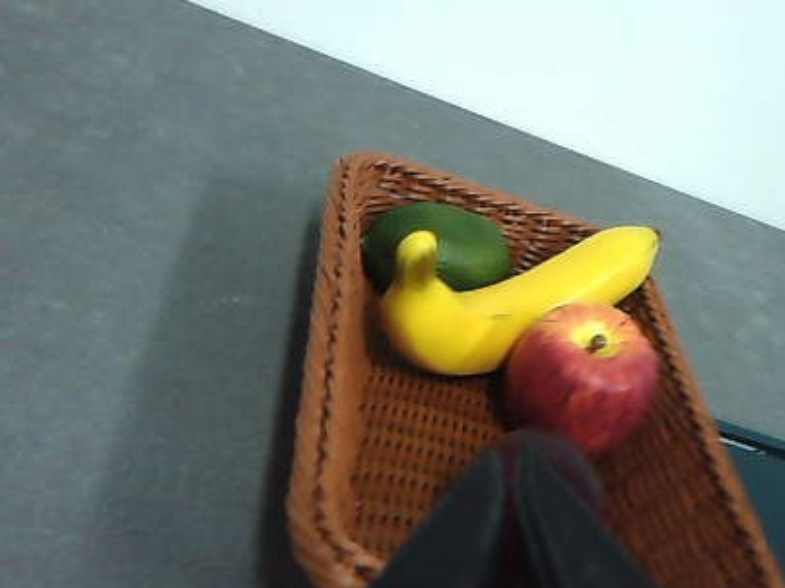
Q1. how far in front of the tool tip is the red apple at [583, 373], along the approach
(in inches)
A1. ~9.5 in

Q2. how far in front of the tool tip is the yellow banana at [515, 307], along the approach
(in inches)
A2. ~11.8 in

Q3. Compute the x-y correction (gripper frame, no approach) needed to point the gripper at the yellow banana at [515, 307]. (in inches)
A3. right: 0.1 in / down: 4.0 in

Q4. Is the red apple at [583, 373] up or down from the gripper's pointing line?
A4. down

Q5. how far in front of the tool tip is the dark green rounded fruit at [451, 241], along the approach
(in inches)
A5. ~13.0 in

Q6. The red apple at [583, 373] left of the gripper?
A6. no

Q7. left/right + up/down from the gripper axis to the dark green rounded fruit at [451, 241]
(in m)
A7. left: 0.032 m / down: 0.078 m

